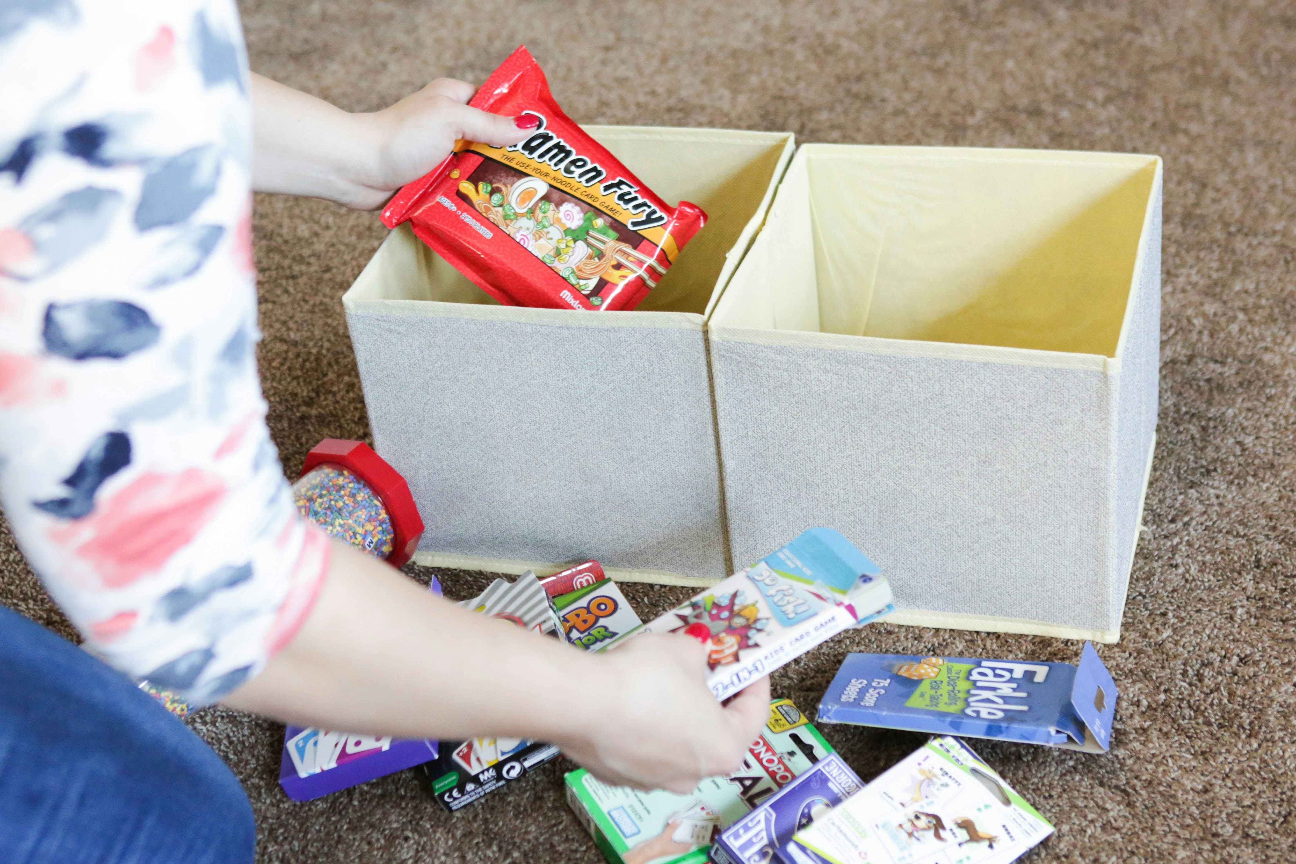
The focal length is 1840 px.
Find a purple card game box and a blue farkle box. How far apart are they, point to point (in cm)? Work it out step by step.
Purple card game box: at (344, 757), depth ≈ 110.8 cm
Blue farkle box: at (977, 697), depth ≈ 111.0 cm
Offset across the image ≈ 38.3 cm
Depth offset = 111.0 − 110.8 = 0.2 cm
Distance = √(offset across the image² + depth offset²) = √(38.3² + 0.2²) = 38.3 cm
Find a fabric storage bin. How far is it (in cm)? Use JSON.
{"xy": [950, 377], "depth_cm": 110.1}
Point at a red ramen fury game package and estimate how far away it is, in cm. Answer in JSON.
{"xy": [543, 209], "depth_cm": 124.9}
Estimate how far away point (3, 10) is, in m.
0.694
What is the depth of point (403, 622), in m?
0.789
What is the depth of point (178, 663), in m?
0.750
